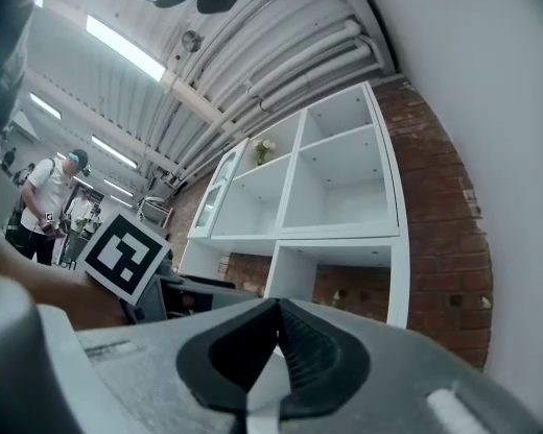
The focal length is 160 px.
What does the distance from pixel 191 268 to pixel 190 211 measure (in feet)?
5.52

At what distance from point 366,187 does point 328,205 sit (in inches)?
6.84

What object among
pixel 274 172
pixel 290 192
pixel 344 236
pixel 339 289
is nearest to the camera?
pixel 344 236

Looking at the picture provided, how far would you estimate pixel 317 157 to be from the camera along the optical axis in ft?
1.75

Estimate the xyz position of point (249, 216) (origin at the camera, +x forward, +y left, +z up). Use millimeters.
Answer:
(882, 126, 3)

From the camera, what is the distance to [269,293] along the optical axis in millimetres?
365

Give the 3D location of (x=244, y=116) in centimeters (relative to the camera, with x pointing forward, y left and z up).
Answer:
(144.1, 27.8, 102.3)

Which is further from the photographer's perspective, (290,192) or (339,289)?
(339,289)

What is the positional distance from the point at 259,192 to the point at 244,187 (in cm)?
8.6

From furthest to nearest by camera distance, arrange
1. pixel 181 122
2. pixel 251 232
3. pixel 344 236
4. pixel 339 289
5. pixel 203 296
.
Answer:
pixel 181 122, pixel 251 232, pixel 339 289, pixel 344 236, pixel 203 296

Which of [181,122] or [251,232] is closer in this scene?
[251,232]

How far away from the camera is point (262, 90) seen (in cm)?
115.7

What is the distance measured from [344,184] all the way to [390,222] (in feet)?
1.37

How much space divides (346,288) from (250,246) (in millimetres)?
411

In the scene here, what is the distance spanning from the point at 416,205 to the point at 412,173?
154 mm

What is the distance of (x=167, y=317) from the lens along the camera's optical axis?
0.12m

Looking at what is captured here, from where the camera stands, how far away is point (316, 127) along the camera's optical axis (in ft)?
2.29

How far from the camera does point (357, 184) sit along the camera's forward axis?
0.60 metres

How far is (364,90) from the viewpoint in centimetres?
45.2

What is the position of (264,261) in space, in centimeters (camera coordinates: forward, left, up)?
(85.9, 3.9, -24.7)

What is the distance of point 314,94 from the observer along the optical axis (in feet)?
3.60

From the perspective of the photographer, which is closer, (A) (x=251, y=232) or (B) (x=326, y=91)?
(A) (x=251, y=232)

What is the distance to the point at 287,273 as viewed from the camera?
16.64 inches
